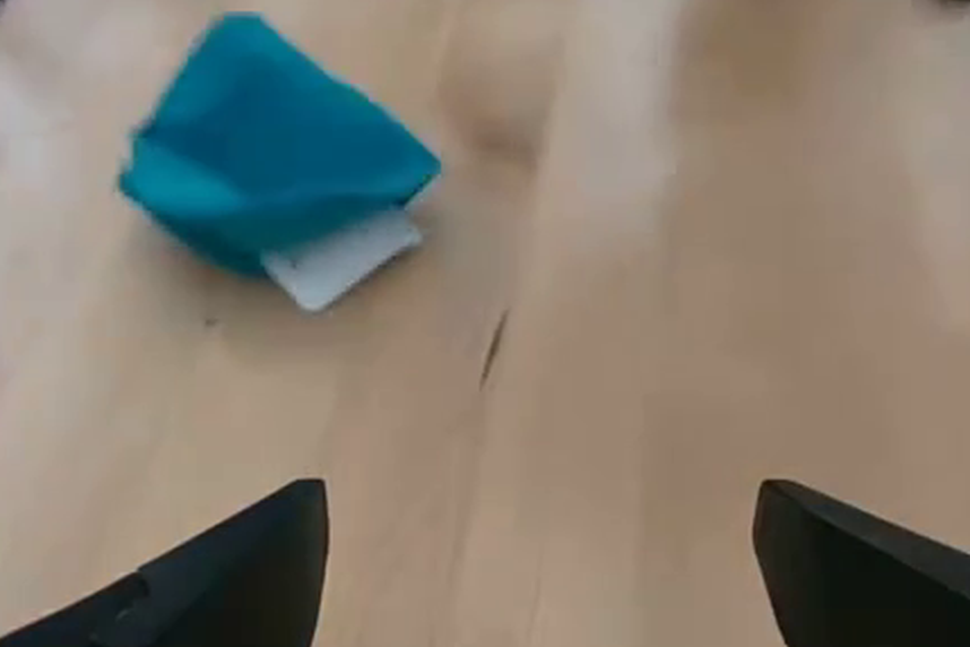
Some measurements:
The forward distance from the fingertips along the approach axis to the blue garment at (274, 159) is 0.15m.
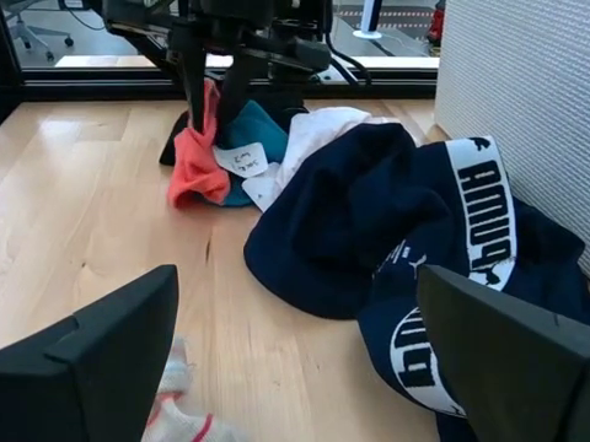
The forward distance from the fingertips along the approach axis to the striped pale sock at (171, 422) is 0.06m.
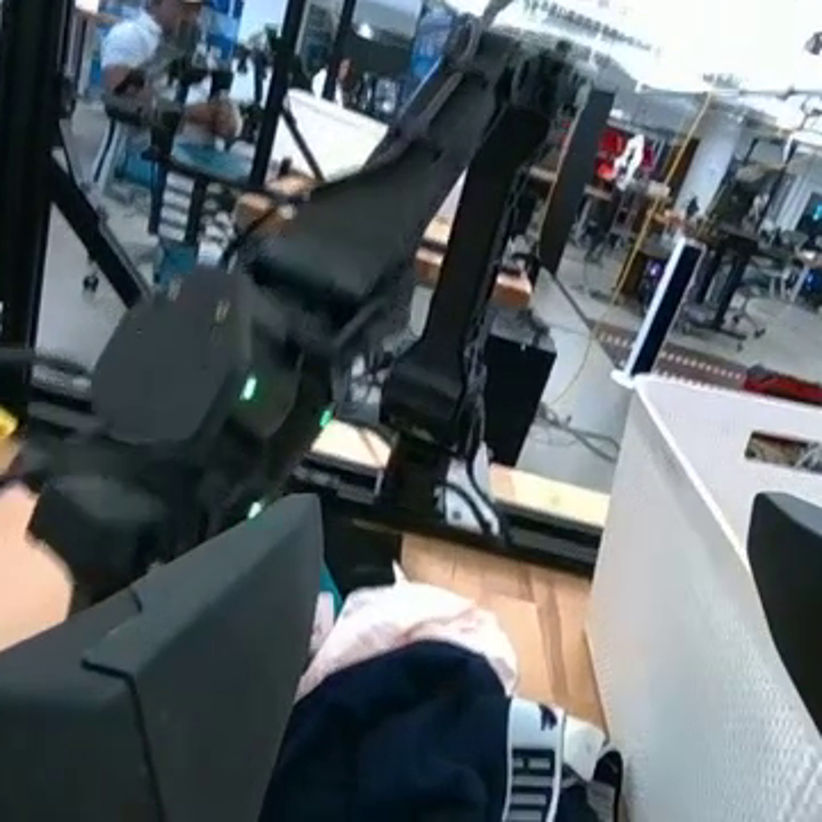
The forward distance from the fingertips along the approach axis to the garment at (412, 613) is 0.31m.
